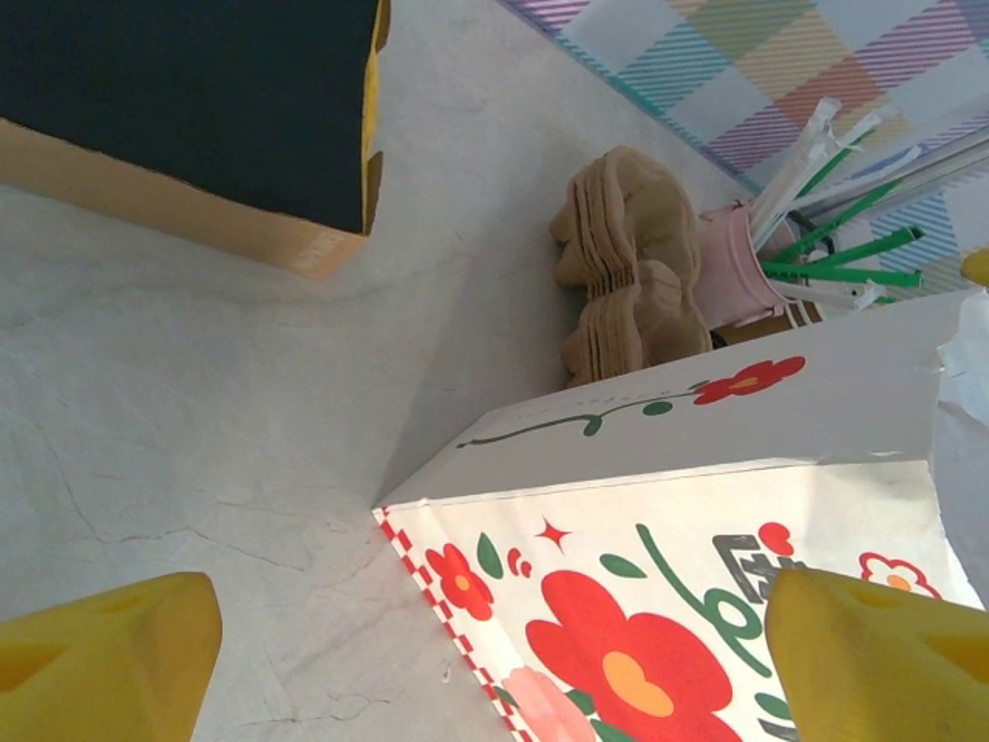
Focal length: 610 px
the flowered paper bag located at (680, 620) forward offset from the gripper tips along the gripper's pointing direction (millimeters): 85
the flowered paper bag located at (680, 620) horizontal offset from tool tip (millimeters; use signs: + is right): +68
the flowered paper bag located at (680, 620) above/below tool axis (wrist cam) (millimeters; use signs: + is down): +99
